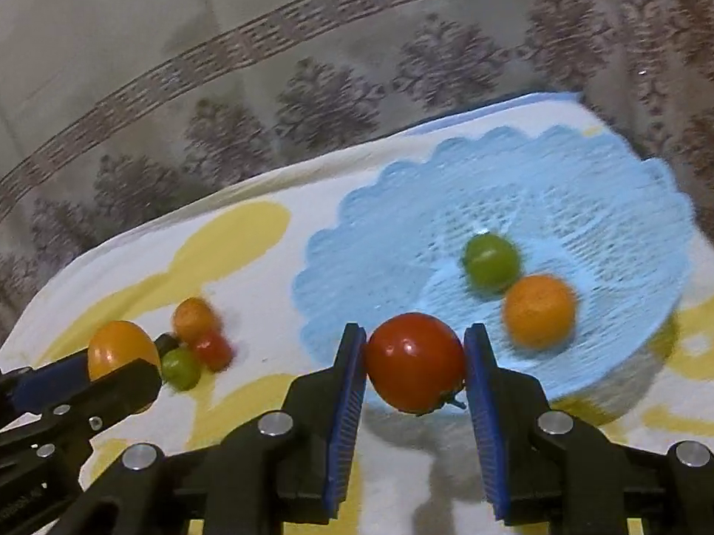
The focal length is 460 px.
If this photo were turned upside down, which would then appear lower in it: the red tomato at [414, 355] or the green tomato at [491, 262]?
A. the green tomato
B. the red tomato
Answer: A.
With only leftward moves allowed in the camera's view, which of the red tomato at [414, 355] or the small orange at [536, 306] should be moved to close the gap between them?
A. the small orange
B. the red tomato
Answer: A.
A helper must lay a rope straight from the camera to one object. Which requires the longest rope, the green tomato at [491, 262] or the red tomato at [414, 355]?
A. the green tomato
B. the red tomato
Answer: A.
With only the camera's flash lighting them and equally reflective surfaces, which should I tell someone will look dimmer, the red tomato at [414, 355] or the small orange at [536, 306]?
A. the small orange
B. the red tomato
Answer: A.
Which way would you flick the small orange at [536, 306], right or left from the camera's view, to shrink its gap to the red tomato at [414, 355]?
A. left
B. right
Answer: A.
